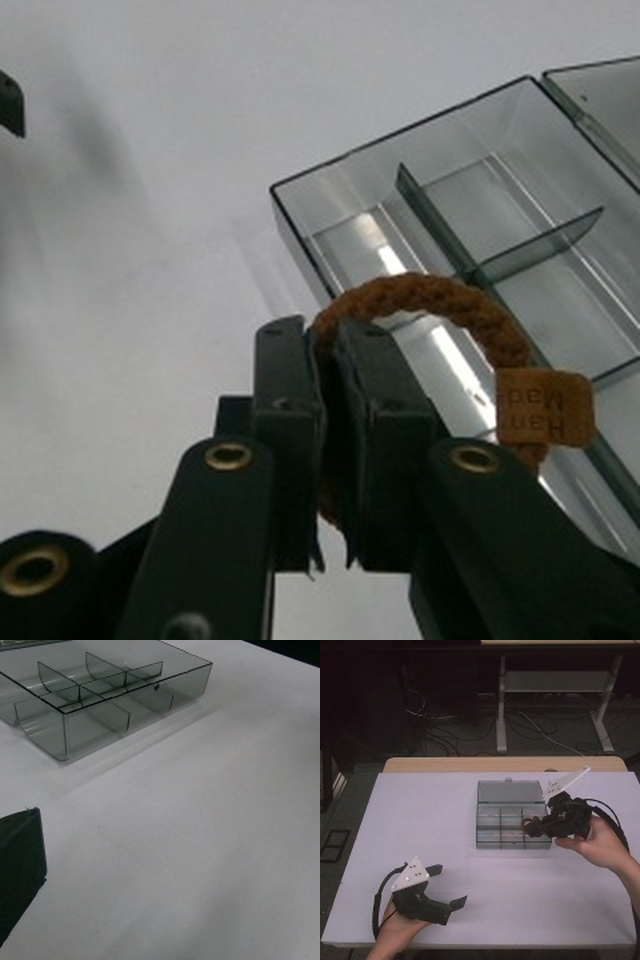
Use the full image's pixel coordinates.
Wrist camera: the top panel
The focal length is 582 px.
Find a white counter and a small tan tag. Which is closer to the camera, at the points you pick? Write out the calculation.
White counter: pixel (94, 331), depth ≈ 27.2 cm
Small tan tag: pixel (545, 406), depth ≈ 8.6 cm
Comparison: 8.6 < 27.2
Closer: small tan tag
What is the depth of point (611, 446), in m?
0.215
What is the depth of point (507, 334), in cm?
9.0
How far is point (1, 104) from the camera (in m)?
0.249
